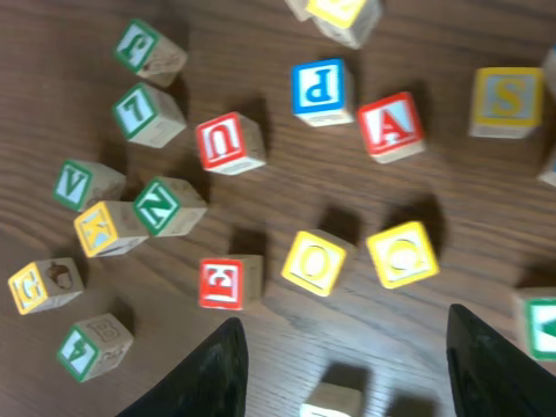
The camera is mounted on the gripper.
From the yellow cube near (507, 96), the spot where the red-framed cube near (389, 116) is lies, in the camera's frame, 6 centimetres left, 1 centimetre down and 2 centimetres forward.
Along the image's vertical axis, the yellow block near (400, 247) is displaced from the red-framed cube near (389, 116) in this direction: down.
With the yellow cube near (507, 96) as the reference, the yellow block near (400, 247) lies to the left in the picture.
